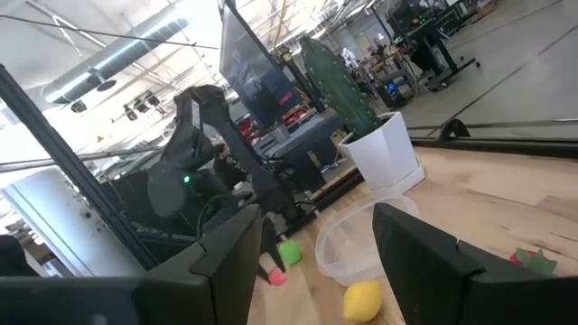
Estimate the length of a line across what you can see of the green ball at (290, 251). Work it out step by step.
Actual span ≈ 5.4 cm
Opposite edges: (286, 240), (294, 263)
Apparent span = √((294 - 286)² + (263 - 240)²) = 24 px
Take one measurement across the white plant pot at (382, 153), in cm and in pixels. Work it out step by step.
Actual span ≈ 13.7 cm
Opposite edges: (371, 133), (406, 190)
Apparent span = √((406 - 371)² + (190 - 133)²) = 67 px
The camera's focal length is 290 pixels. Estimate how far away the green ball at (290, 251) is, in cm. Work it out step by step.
Distance = focal length × actual span / apparent span = 290 × 5.4 / 24 = 65.2 cm
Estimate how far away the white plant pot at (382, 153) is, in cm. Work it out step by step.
Distance = focal length × actual span / apparent span = 290 × 13.7 / 67 = 59.3 cm
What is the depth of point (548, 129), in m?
2.058
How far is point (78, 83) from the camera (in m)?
3.591
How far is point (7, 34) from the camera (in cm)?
298.6
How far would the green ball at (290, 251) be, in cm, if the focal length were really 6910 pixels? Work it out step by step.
Distance = focal length × actual span / apparent span = 6910 × 5.4 / 24 = 1554.8 cm
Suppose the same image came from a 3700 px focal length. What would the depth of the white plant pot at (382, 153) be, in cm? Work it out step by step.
Distance = focal length × actual span / apparent span = 3700 × 13.7 / 67 = 756.6 cm
